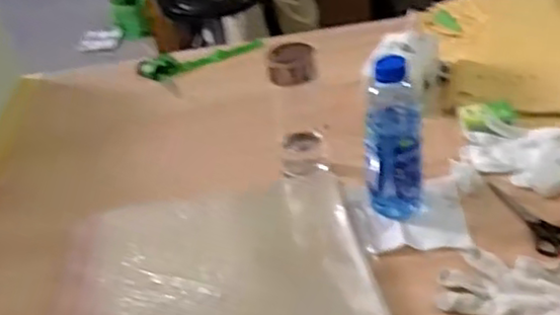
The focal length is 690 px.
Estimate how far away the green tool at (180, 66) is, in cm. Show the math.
Opposite edges: (144, 77), (261, 41)
Real size parallel to the image plane: about 23.3 cm
Apparent size = sqrt((261 - 144)^2 + (77 - 41)^2) = 122 px
Distance = focal length * real size / apparent size = 690 * 23.3 / 122 = 131.8 cm
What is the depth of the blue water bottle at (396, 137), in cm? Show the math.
Opposite edges: (393, 53), (393, 220)
Real size parallel to the image plane: about 20.0 cm
Apparent size = 220 - 53 = 167 px
Distance = focal length * real size / apparent size = 690 * 20.0 / 167 = 82.6 cm
